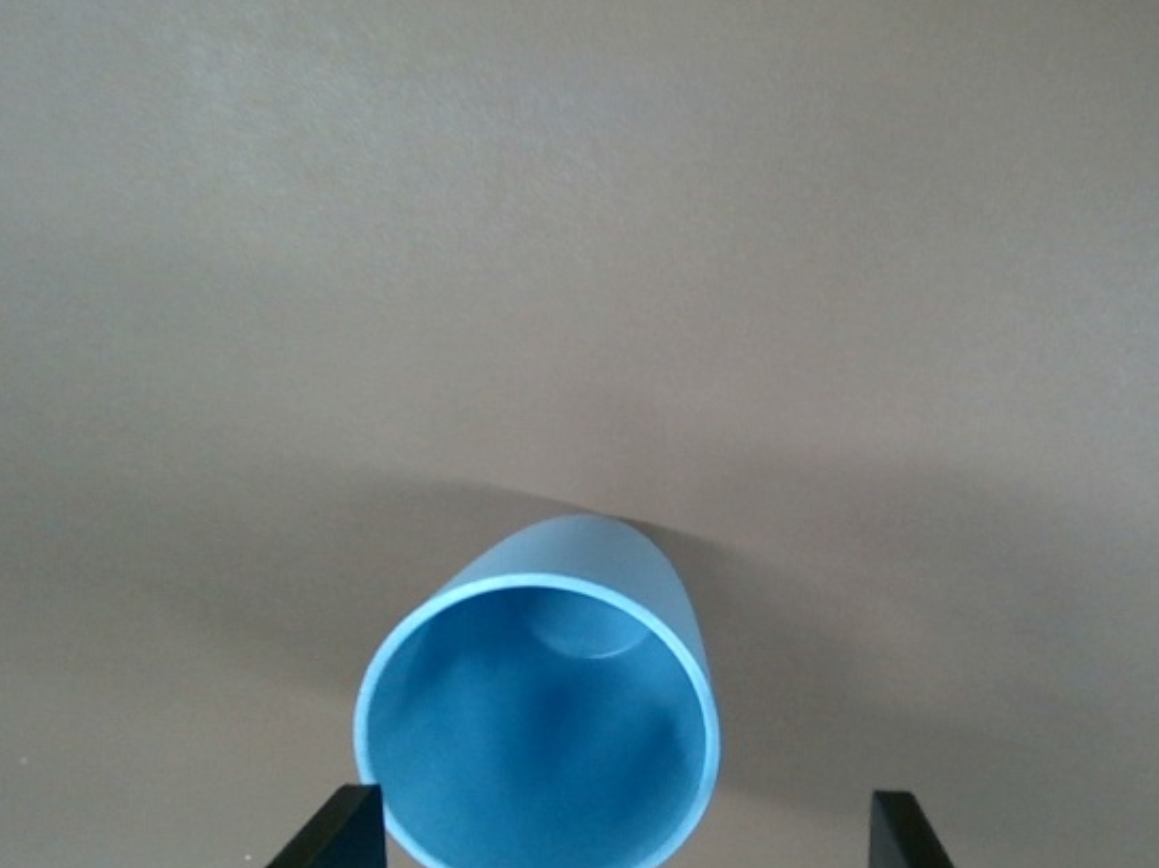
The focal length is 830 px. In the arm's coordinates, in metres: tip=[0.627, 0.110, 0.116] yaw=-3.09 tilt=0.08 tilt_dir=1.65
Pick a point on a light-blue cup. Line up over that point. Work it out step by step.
Light-blue cup: at (539, 713)
Spot straight below the gripper: (653, 614)
Offset right in the picture ≈ -0.035 m
Offset up in the picture ≈ -0.020 m
Picture right, in the arm's axes = (cos(yaw), sin(yaw)) = (cos(-3.09), sin(-3.09)) = (-0.999, -0.052)
Picture up, in the arm's axes = (-sin(yaw), cos(yaw)) = (0.052, -0.999)
Move = offset right × picture right + offset up × picture up = -0.035 × (-0.999, -0.052) + (-0.020) × (0.052, -0.999) = (0.034, 0.022) m
Target = tip + move = (0.627, 0.110) + (0.034, 0.022) = (0.661, 0.132) m
Distance to move = √(0.034² + 0.022²) = 0.040 m
Lined up before moving (within 0.02 m)? 0.040 ≥ 0.02, so no
